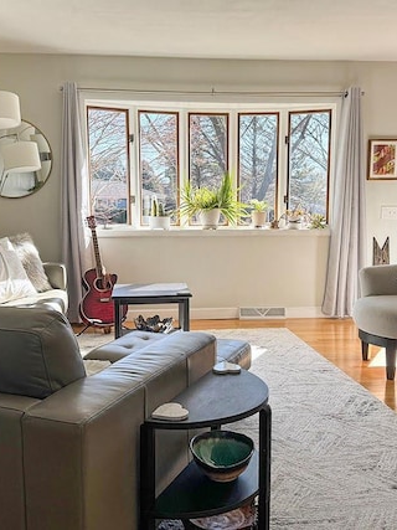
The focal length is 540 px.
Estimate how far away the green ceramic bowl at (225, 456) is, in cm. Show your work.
Opposite edges: (189, 449), (254, 449)
Real size ≈ 20.5 cm
Size in pixels = 254 - 189 = 65 px
Distance from the camera = focal length × real size / size in pixels = 540 × 20.5 / 65 = 170.3 cm
